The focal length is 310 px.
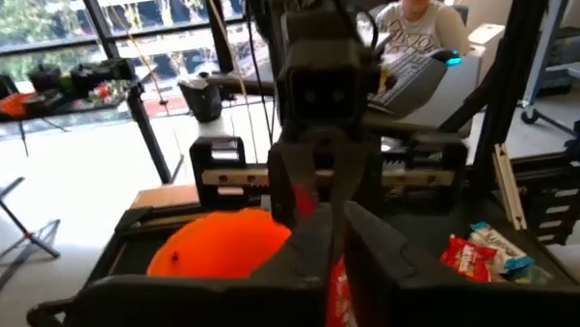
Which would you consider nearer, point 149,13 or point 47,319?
point 47,319

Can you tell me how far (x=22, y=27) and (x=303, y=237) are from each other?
3.919m

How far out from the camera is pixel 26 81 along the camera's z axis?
190.9 cm

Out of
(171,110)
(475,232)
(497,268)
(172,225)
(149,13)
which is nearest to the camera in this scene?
(497,268)

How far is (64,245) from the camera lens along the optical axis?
75.61 inches

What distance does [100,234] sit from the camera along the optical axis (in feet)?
6.454

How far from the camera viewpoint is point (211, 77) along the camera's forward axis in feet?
3.348

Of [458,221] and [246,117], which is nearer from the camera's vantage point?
[458,221]

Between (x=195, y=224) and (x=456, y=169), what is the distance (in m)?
0.345

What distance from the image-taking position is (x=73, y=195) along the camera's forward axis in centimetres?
237.2

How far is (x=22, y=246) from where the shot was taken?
6.408 feet

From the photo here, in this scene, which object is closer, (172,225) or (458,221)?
(458,221)

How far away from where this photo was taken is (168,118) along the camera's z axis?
341.9cm

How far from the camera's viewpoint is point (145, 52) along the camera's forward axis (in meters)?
3.172

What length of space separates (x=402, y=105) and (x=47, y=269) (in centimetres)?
205.0

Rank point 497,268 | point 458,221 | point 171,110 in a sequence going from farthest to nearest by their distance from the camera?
1. point 171,110
2. point 458,221
3. point 497,268

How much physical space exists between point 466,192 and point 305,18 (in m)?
0.541

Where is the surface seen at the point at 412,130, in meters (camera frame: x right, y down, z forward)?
(0.296, -0.079, 0.744)

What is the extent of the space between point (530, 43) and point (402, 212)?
33.9 cm

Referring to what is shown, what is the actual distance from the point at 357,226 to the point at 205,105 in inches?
126.47

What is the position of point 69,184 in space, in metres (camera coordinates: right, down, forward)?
(-1.755, 0.170, 2.512)

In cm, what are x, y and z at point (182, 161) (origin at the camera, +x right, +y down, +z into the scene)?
(-88.8, -1.5, 260.2)

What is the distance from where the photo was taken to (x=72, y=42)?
301.3cm
